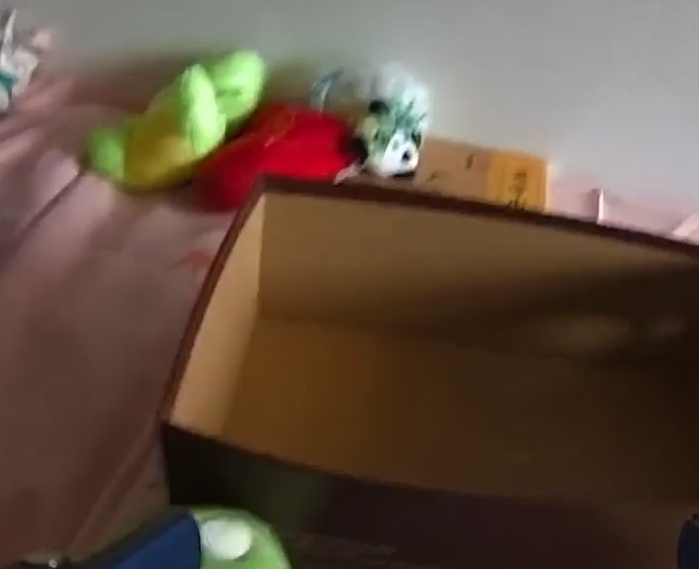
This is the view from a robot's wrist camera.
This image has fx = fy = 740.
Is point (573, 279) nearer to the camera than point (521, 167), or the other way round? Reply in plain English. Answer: Should be point (573, 279).
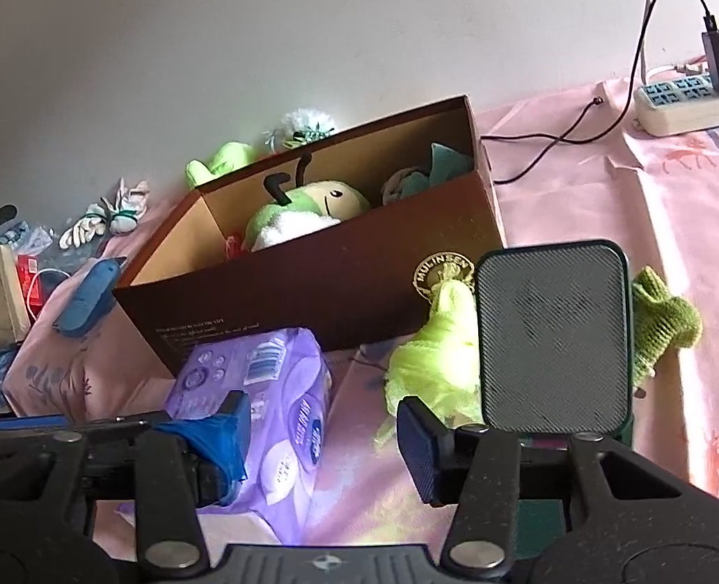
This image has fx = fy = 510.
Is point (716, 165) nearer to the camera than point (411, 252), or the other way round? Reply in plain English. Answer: Should be point (411, 252).
